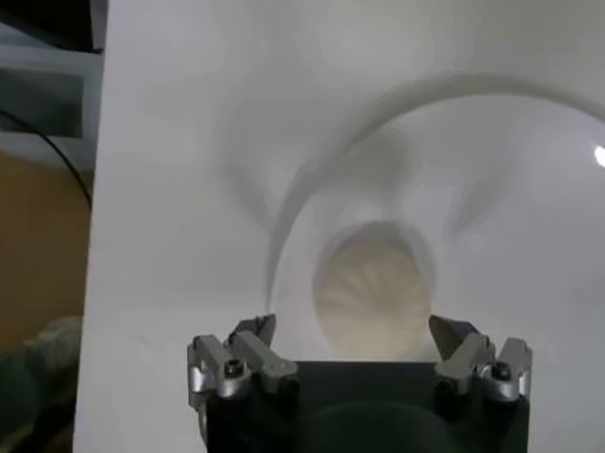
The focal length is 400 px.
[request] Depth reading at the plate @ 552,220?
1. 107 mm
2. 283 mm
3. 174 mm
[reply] 2
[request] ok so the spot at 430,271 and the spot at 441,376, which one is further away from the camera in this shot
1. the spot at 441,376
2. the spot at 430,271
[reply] 2
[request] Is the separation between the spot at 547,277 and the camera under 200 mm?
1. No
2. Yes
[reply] 1
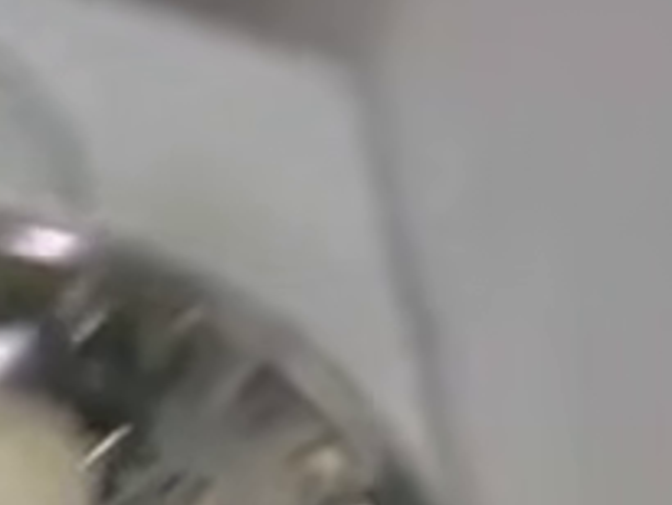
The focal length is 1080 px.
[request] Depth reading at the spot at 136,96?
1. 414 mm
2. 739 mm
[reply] 2
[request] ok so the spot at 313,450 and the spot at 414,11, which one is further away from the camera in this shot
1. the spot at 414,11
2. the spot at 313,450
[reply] 1
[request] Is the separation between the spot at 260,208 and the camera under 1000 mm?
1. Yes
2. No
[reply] 1
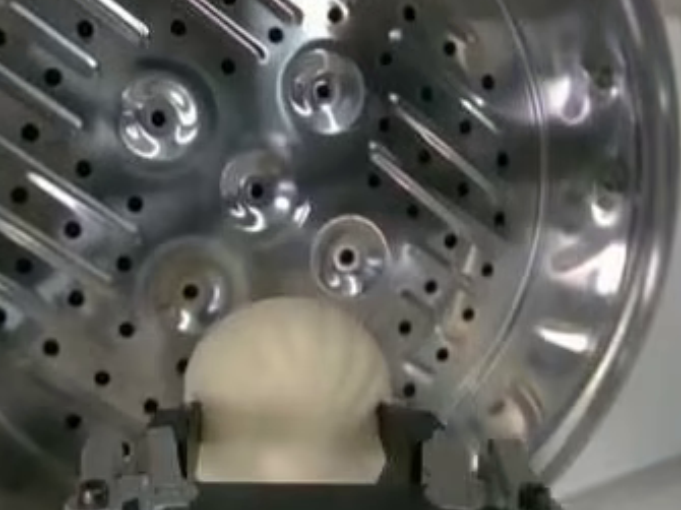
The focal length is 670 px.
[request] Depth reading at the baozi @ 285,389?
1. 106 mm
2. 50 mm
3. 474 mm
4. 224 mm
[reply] 4
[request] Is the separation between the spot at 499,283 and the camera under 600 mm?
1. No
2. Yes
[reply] 2
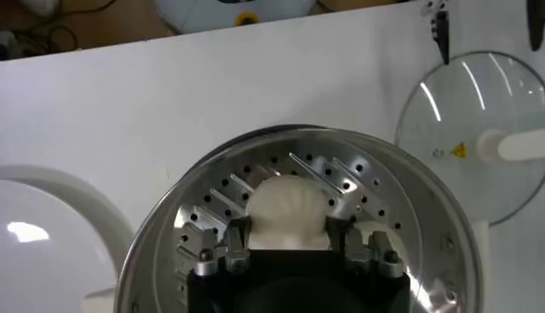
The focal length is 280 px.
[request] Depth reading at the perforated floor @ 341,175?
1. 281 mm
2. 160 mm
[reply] 1
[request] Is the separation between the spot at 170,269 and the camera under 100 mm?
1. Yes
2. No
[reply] 2
